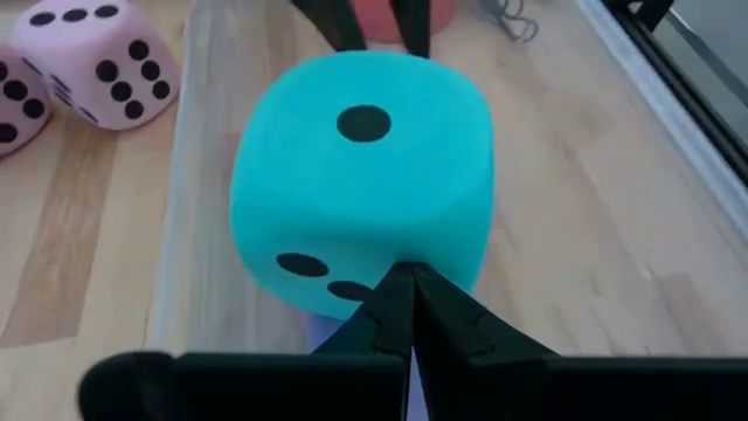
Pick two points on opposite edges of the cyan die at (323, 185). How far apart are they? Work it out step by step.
Real size ≈ 7.6 cm
Edges: (231, 185), (492, 185)
Size in the image = 492 - 231 = 261 px
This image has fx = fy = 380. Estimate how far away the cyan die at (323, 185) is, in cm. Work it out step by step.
Distance from the camera = focal length * real size / size in the image = 380 * 7.6 / 261 = 11.1 cm
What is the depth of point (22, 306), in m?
0.252
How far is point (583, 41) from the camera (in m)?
0.395
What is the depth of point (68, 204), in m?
0.292
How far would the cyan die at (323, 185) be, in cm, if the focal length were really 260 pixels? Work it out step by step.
Distance from the camera = focal length * real size / size in the image = 260 * 7.6 / 261 = 7.6 cm
